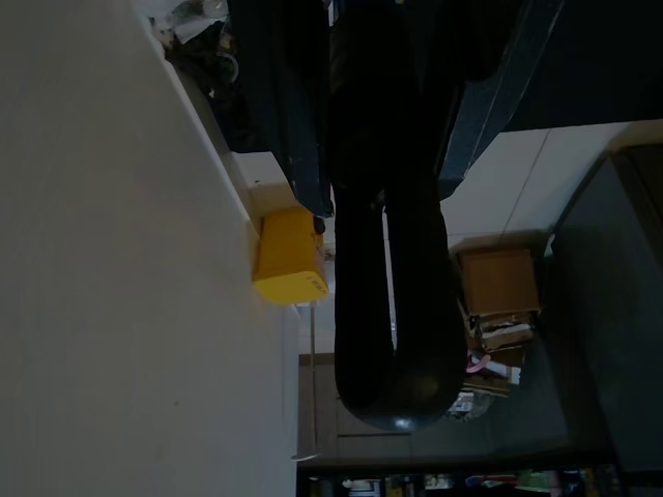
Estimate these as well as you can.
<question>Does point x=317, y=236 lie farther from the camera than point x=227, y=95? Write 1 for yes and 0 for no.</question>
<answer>1</answer>
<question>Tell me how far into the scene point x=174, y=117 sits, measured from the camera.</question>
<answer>88.3 cm</answer>
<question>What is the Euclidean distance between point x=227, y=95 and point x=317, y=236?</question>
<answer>58.6 cm</answer>
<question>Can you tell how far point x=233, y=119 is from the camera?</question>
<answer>104.3 cm</answer>
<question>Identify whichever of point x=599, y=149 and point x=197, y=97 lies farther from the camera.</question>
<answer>point x=599, y=149</answer>
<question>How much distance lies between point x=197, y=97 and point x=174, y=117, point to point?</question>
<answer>10.8 cm</answer>
